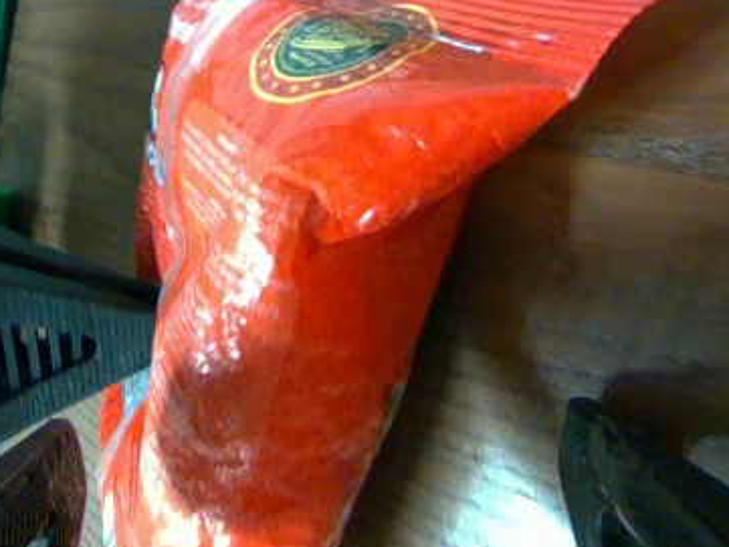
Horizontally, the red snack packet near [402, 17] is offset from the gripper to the right.
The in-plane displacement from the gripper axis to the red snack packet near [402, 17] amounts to 15 millimetres right and 58 millimetres up.
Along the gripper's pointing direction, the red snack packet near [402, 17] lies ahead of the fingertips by 36 millimetres.
